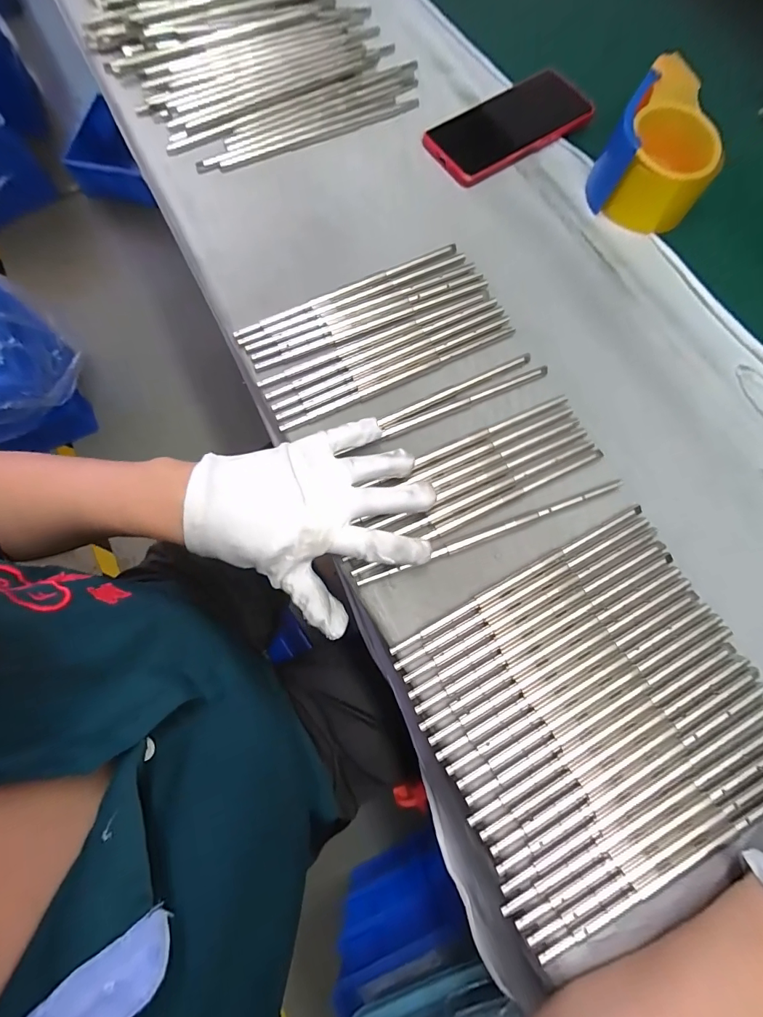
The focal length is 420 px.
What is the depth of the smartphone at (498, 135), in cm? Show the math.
Edge pixels: (440, 163), (579, 90)
Real size parallel to the image plane ≈ 15.9 cm
Size in pixels = √((579 - 440)² + (163 - 90)²) = 157 px
Distance = focal length × real size / size in pixels = 420 × 15.9 / 157 = 42.5 cm
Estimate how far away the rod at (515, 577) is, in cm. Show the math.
Edge pixels: (402, 620), (638, 526)
Real size parallel to the image plane ≈ 18.1 cm
Size in pixels = √((638 - 402)² + (620 - 526)²) = 254 px
Distance = focal length × real size / size in pixels = 420 × 18.1 / 254 = 29.9 cm
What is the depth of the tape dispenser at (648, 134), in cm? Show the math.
Edge pixels: (681, 56), (594, 214)
Real size parallel to the image plane ≈ 16.6 cm
Size in pixels = √((681 - 594)² + (214 - 56)²) = 180 px
Distance = focal length × real size / size in pixels = 420 × 16.6 / 180 = 38.7 cm
